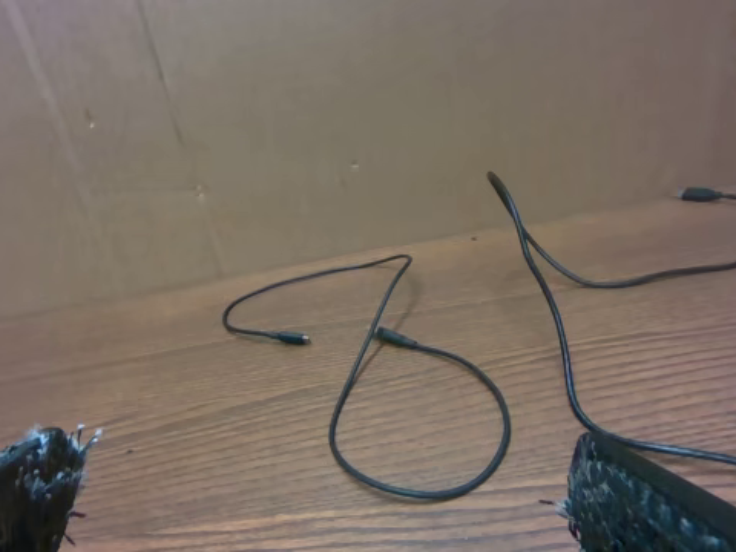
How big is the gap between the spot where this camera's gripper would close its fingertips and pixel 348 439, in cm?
26.7

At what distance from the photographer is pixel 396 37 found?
0.54 meters

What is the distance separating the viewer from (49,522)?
7.9 centimetres

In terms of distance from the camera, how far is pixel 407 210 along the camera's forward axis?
619 millimetres

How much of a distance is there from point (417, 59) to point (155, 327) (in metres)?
0.42

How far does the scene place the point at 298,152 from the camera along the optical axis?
22.90 inches

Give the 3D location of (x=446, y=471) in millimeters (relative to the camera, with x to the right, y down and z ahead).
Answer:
(48, 121, 313)

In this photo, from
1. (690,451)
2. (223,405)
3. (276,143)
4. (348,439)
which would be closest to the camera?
(690,451)

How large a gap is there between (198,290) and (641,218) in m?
0.53

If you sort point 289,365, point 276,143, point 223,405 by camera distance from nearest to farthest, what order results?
point 223,405 < point 289,365 < point 276,143

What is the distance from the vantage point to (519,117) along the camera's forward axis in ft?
1.90

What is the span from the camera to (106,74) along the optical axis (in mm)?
531

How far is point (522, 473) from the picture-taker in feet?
1.00

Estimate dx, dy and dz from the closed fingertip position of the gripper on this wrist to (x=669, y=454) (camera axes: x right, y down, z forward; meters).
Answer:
(0.181, 0.069, 0.206)

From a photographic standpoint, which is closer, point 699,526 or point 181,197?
point 699,526

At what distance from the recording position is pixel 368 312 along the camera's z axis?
502 mm

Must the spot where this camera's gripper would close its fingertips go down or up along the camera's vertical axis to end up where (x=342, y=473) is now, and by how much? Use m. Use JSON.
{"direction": "down", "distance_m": 0.094}

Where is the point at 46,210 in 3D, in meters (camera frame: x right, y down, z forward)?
(-0.403, -0.082, 0.590)

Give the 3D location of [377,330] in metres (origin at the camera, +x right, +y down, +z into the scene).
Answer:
(0.008, 0.051, 0.472)

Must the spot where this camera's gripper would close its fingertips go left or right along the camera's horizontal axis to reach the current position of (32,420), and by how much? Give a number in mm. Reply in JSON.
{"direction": "left", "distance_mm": 297}

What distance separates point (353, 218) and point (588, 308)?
0.953ft

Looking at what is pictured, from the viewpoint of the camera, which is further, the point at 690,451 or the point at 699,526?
the point at 690,451

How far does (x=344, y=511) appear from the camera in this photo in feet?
0.97

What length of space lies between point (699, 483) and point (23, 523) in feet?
1.05

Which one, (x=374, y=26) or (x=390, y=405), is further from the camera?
(x=374, y=26)

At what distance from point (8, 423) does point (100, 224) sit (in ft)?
0.87

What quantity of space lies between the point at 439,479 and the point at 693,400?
173 mm
